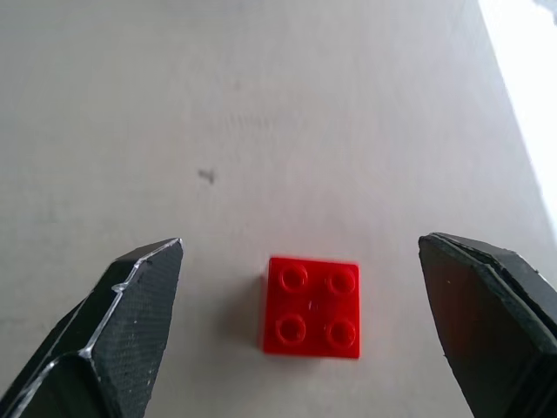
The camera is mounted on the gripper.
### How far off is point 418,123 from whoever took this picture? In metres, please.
0.187 m

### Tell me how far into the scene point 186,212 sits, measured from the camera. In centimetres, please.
15.2 cm

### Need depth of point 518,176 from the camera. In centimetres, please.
18.3 cm

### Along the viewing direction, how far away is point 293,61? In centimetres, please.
19.1 cm

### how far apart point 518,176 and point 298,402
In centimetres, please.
16.3 cm

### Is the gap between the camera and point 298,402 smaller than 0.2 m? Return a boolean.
True

